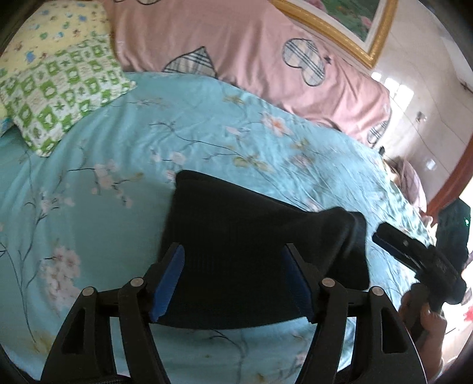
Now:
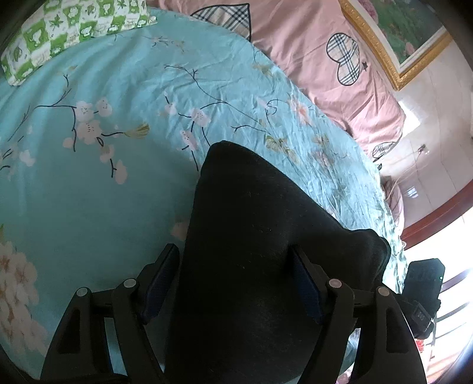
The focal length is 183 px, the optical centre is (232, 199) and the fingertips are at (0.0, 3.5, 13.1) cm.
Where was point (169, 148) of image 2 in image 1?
[158, 184]
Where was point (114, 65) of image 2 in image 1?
[113, 133]
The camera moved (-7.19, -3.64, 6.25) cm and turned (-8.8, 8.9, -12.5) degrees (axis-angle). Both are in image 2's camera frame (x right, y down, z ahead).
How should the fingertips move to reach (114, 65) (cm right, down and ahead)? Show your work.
In image 1: (113, 133)
Lens distortion: too large to triangulate
Depth by eye: about 14.6 cm
Right of the camera: about -14.9 cm
Down from the camera: about -16.9 cm
From the fingertips = (right, down, depth) - fingertips = (-14.9, -16.9, 14.6) - (0.0, 3.5, 13.1) = (-14.9, -20.4, 1.5) cm
Would the fingertips close on that exact spot? no
